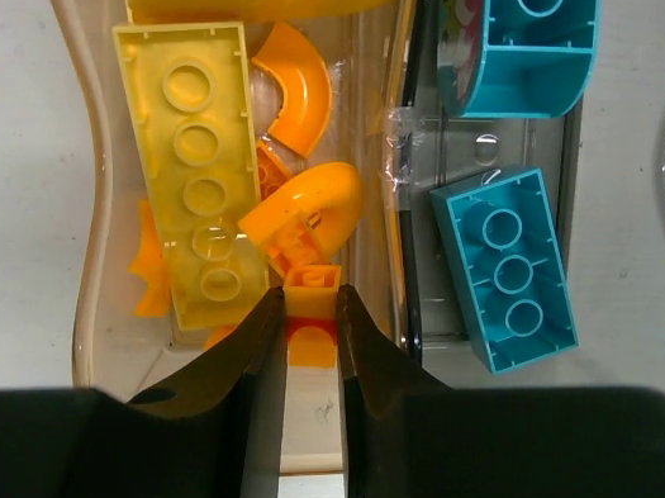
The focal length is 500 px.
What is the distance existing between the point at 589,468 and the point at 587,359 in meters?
0.19

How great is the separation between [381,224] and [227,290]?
5.5cm

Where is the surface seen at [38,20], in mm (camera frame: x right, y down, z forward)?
(-94, -73, 157)

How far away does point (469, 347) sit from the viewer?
0.637ft

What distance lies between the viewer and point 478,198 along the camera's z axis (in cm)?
16.1

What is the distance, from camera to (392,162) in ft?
0.52

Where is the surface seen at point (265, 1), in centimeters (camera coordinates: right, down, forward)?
(-1.6, -5.9, 11.7)

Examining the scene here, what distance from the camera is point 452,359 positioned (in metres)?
0.20

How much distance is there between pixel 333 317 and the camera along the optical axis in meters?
0.14

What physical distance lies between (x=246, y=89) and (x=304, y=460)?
145 millimetres

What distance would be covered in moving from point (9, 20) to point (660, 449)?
195 mm

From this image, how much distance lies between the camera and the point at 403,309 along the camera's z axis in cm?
16.8

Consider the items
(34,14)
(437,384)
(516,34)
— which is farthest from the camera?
(34,14)

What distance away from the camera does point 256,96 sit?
157 mm

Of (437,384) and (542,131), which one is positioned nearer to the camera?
(437,384)

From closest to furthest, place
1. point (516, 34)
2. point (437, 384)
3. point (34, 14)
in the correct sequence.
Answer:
point (437, 384), point (516, 34), point (34, 14)

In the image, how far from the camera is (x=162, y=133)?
129 millimetres

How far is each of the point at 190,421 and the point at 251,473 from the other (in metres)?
0.03

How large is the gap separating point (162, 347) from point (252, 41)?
0.11 meters

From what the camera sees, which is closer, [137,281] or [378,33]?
[378,33]

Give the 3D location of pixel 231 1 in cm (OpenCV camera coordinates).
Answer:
(-2.4, -5.8, 11.6)

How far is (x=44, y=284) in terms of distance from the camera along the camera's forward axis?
17.6 cm

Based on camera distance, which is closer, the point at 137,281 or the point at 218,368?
the point at 218,368
